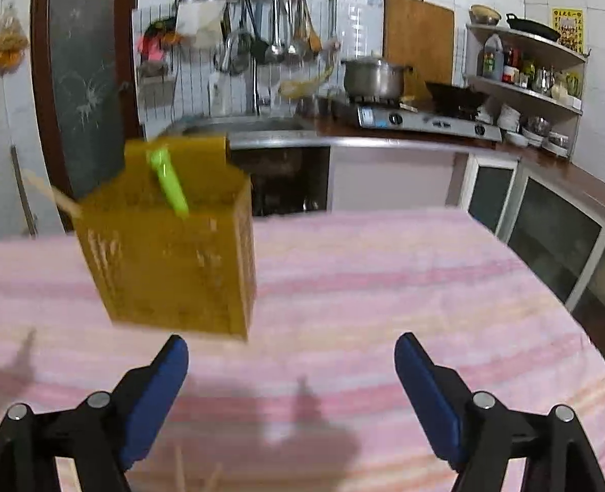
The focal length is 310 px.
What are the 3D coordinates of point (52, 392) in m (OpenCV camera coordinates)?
(-0.225, 0.133, 0.193)

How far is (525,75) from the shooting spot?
1.19 metres

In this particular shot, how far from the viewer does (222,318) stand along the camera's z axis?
0.27 m

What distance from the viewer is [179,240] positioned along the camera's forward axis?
227 mm

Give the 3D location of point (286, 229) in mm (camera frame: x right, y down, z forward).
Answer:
(-22, -23, 434)

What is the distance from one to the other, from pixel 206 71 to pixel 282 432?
148.0 centimetres

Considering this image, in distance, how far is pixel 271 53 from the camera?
114.7cm

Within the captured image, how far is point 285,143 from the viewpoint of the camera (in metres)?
0.95

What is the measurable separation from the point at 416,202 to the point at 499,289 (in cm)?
97.2

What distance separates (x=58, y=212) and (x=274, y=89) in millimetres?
1441

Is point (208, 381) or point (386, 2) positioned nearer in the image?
point (208, 381)

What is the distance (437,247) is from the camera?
404 millimetres

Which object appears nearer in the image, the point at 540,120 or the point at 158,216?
the point at 158,216

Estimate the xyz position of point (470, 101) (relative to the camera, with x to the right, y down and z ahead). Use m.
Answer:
(0.742, -0.633, 1.134)

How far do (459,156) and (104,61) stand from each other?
169.6 centimetres

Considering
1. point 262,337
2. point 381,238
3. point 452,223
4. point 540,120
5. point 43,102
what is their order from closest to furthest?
point 262,337
point 381,238
point 452,223
point 43,102
point 540,120

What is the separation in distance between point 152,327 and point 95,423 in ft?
0.83

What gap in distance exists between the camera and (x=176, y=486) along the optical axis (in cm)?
15.3

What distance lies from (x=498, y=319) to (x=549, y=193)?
115.2 cm

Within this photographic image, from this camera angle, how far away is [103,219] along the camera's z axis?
21.7 cm

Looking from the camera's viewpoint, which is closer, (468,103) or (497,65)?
(468,103)

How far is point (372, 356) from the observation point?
10.22 inches

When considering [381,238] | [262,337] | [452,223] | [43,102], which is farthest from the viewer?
[43,102]
